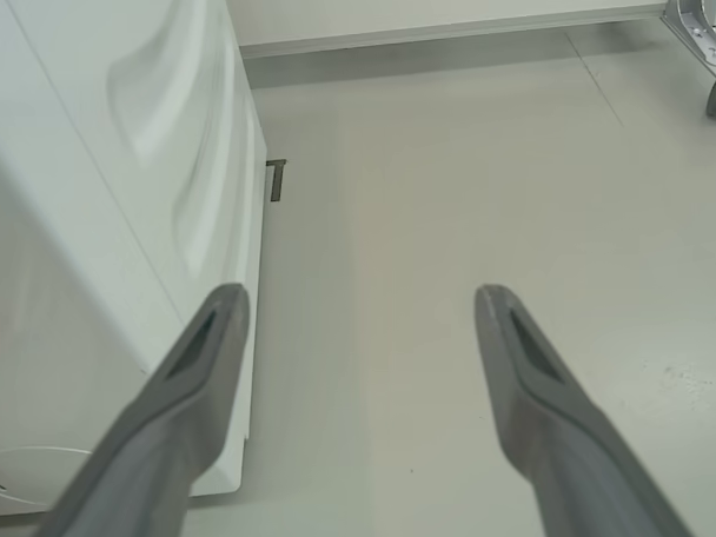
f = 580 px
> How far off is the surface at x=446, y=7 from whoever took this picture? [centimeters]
About 78.3 centimeters from the camera.
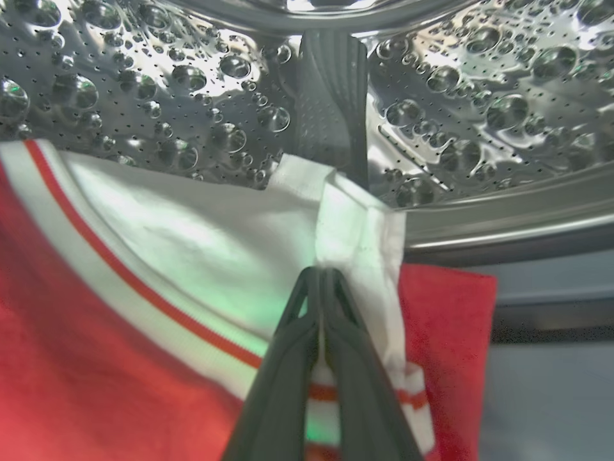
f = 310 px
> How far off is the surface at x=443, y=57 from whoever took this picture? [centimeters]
About 24.4 centimeters from the camera.
